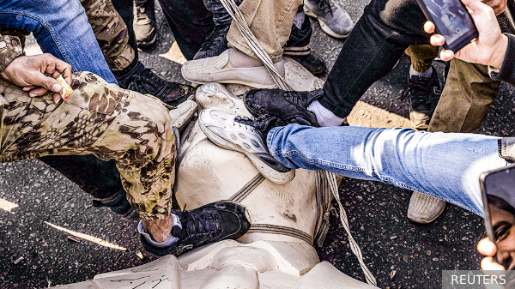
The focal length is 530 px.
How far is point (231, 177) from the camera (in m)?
1.40
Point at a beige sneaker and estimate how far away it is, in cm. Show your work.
Location: (229, 74)
Edges: (181, 69), (283, 75)
Size in pixels = √((283 - 181)² + (75 - 69)²) = 102 px
True size ≈ 30.1 cm
Depth = focal length · true size / size in pixels = 530 · 30.1 / 102 = 156.4 cm
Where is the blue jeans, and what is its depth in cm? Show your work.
Location: (394, 159)
Edges: (267, 141), (505, 164)
Size in pixels = √((505 - 267)² + (164 - 141)²) = 239 px
True size ≈ 50.8 cm
Depth = focal length · true size / size in pixels = 530 · 50.8 / 239 = 112.7 cm
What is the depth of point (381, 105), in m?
1.74
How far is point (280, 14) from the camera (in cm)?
143.9
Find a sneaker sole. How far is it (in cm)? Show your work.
Location: (237, 82)
Edges: (184, 78), (277, 87)
Size in pixels = √((277 - 184)² + (87 - 78)²) = 93 px
True size ≈ 27.8 cm
Depth = focal length · true size / size in pixels = 530 · 27.8 / 93 = 158.4 cm
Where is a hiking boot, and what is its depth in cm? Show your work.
Location: (205, 226)
Edges: (144, 247), (247, 212)
Size in pixels = √((247 - 144)² + (247 - 212)²) = 109 px
True size ≈ 28.0 cm
Depth = focal length · true size / size in pixels = 530 · 28.0 / 109 = 136.1 cm
